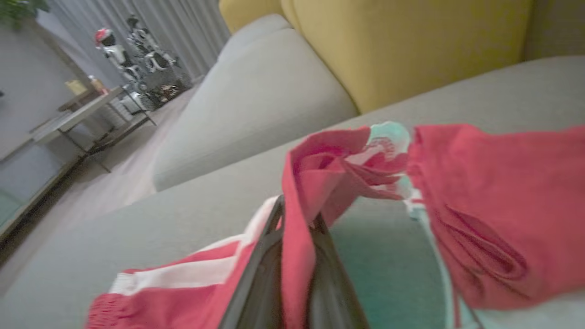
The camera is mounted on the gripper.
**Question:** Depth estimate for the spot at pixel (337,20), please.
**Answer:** 17.3 in

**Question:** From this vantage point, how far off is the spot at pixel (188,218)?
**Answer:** 11.9 in

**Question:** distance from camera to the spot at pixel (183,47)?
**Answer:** 124.8 in

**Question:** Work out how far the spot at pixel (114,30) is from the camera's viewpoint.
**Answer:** 113.9 in

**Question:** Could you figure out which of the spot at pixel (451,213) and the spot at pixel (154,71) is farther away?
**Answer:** the spot at pixel (154,71)

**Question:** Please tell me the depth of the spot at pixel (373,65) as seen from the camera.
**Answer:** 16.1 in

